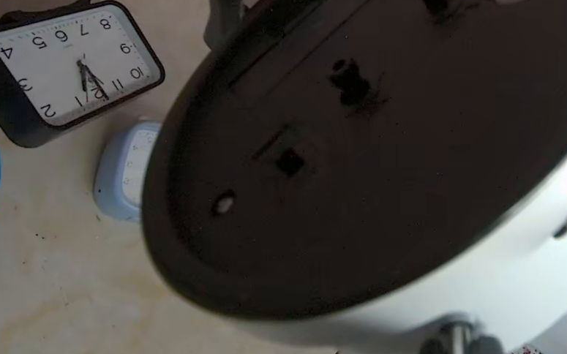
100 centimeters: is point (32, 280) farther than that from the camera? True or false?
False
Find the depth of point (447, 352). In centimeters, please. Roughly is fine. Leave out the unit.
9
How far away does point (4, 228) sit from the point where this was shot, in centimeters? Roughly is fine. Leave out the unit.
52
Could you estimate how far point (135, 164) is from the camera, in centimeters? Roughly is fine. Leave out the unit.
58
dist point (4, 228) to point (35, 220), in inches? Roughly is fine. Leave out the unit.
1
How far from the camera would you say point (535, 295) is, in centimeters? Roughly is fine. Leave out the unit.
8
